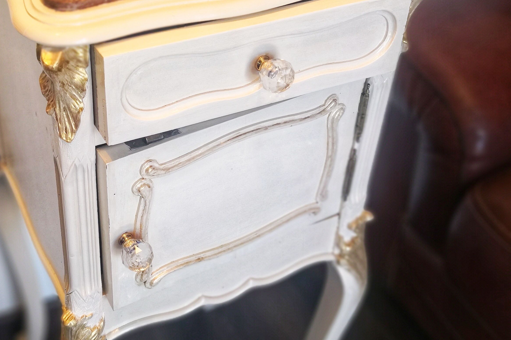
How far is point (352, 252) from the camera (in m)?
0.809
